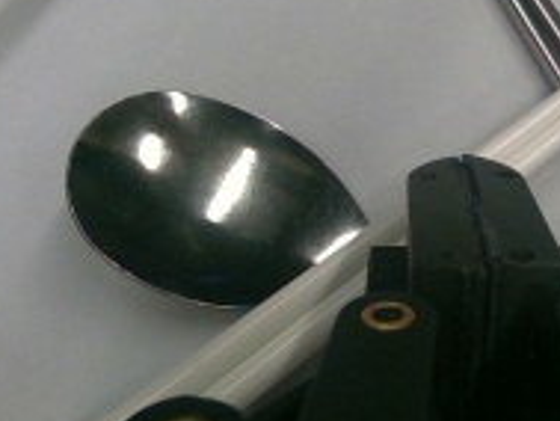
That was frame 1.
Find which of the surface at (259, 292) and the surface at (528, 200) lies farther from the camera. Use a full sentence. In this photo, of the surface at (259, 292) and the surface at (528, 200), the more distant one is the surface at (259, 292).
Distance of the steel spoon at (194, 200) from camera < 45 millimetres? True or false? false
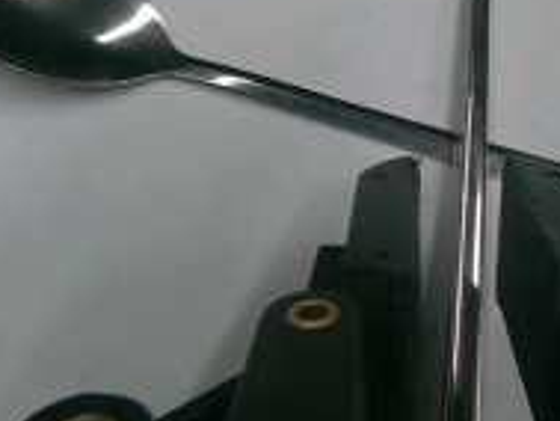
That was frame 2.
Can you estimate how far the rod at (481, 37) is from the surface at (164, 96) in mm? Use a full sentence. Taking depth into account, the surface at (164, 96) and the rod at (481, 37) are 73 millimetres apart.
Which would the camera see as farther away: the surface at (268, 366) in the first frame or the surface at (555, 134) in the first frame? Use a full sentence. Of the surface at (268, 366) in the first frame and the surface at (555, 134) in the first frame, the one sitting further away is the surface at (555, 134) in the first frame.
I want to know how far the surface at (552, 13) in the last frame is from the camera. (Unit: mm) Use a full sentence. The depth of the surface at (552, 13) in the last frame is 149 millimetres.
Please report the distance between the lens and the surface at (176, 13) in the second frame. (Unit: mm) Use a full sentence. The photo places the surface at (176, 13) in the second frame at a depth of 149 millimetres.
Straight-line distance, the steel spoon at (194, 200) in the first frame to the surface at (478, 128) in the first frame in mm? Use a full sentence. The vector from the steel spoon at (194, 200) in the first frame to the surface at (478, 128) in the first frame has a length of 57 millimetres.
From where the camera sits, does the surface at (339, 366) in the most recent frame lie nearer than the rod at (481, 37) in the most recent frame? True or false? true
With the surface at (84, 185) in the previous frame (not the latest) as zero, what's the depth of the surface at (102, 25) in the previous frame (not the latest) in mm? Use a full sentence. The surface at (102, 25) in the previous frame (not the latest) is farther from the camera than the surface at (84, 185) in the previous frame (not the latest) by 39 millimetres.
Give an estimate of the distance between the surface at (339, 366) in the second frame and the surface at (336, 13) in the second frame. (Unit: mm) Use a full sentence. The distance separating the surface at (339, 366) in the second frame and the surface at (336, 13) in the second frame is roughly 107 millimetres.
